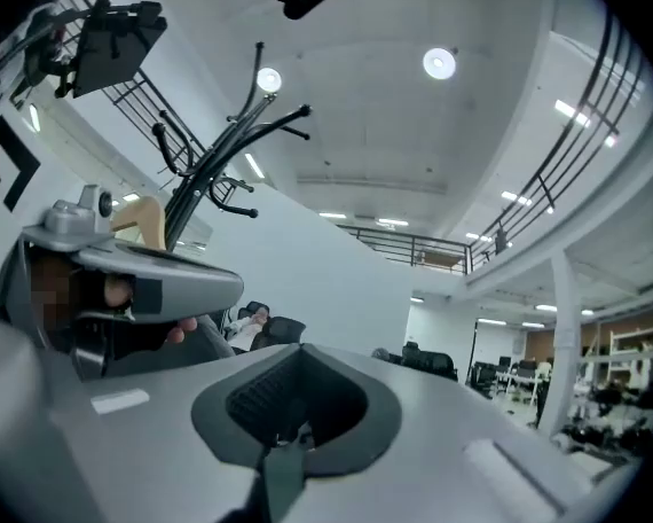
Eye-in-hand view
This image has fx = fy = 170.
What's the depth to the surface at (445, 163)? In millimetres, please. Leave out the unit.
4157
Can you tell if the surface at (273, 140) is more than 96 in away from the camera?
Yes
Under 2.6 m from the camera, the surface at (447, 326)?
No
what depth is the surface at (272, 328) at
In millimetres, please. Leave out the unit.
1076
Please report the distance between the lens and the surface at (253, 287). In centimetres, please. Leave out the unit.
255.5
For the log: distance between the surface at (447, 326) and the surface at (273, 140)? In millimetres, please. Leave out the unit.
7645
